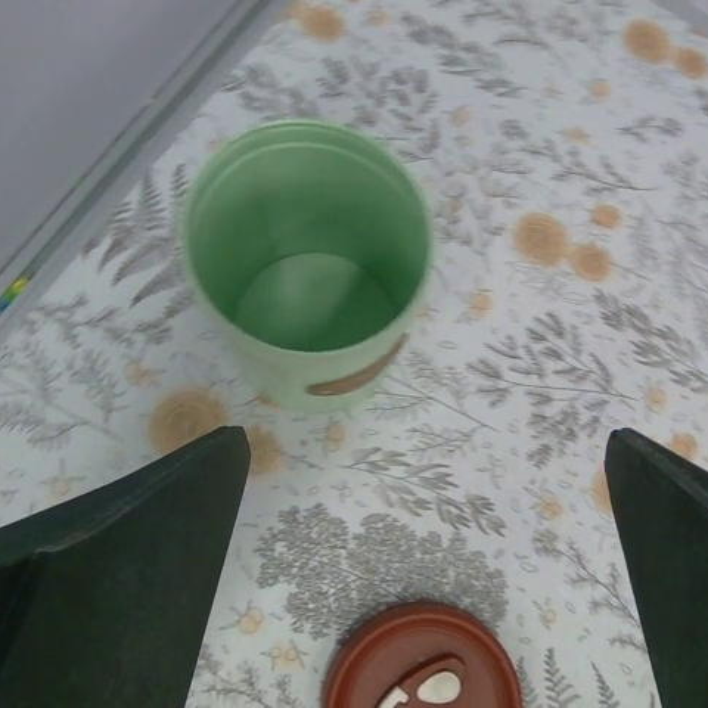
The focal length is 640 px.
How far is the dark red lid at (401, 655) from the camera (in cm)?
36.7
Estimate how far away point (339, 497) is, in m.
0.39
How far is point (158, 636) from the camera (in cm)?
10.3
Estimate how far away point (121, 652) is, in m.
0.09
